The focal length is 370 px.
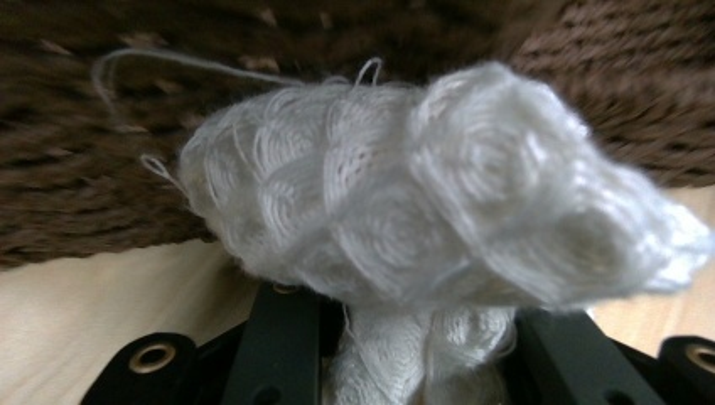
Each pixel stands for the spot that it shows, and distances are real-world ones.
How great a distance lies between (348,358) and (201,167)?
0.04m

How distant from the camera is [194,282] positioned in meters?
0.11

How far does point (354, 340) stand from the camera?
70mm

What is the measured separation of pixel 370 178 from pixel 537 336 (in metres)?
0.04

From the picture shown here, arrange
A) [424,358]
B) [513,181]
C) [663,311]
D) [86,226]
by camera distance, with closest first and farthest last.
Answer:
[513,181] → [424,358] → [86,226] → [663,311]

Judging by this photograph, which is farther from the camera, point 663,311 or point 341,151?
point 663,311

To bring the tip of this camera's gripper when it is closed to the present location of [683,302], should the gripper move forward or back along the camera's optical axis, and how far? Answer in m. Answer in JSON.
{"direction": "forward", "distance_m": 0.019}

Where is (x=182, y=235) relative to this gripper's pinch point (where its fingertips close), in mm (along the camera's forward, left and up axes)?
(3, 66, -4)

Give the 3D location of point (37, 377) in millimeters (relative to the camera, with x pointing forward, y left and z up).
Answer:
(100, 88, -48)

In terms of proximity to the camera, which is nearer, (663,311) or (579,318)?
(579,318)

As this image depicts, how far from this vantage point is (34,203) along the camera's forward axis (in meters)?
0.09

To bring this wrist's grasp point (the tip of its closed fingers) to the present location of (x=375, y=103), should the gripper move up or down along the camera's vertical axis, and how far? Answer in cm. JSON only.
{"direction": "up", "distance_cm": 2.2}

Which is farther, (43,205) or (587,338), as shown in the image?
(43,205)

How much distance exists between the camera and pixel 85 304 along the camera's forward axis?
0.11 m

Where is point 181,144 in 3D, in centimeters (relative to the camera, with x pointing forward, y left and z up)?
(6.5, 3.1, 1.0)

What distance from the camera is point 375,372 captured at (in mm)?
68

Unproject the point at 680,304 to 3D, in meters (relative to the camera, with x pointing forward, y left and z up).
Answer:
(0.131, -0.118, -0.037)

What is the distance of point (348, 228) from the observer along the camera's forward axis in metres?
0.06

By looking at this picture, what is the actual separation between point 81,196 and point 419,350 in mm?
86

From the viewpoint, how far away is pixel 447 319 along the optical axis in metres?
0.07

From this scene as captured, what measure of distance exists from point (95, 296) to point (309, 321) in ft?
0.28

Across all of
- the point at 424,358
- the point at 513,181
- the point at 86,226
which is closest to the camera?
the point at 513,181

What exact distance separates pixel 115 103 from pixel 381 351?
6.7 centimetres

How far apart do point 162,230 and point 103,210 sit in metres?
0.02

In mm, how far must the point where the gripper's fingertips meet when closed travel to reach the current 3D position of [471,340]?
51

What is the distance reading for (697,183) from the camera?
0.479ft

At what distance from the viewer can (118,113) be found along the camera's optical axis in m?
0.07
